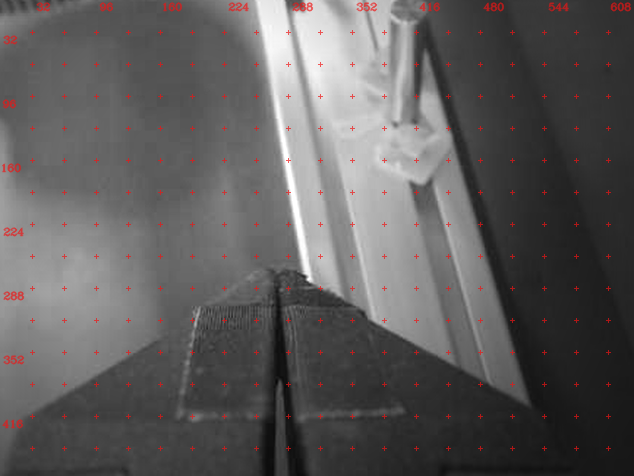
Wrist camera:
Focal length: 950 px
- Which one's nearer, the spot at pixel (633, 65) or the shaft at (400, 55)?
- the shaft at (400, 55)
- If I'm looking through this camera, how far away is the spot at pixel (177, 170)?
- roughly 36.8 centimetres
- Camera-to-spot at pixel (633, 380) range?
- roughly 31.2 centimetres
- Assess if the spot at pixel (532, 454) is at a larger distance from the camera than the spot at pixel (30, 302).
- no
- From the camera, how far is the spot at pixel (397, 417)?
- roughly 9.5 centimetres
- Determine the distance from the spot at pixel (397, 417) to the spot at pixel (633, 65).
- roughly 32.0 centimetres
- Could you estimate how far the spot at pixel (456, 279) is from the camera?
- roughly 32.2 centimetres
